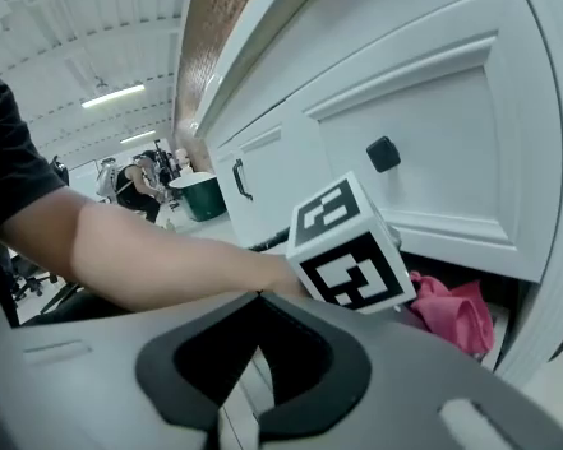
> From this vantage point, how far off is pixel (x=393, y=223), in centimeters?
21.0 cm
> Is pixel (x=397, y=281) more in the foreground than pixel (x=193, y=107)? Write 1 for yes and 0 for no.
1
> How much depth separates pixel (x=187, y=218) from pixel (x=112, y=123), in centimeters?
82.6 cm
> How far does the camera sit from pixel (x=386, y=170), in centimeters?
17.8 cm
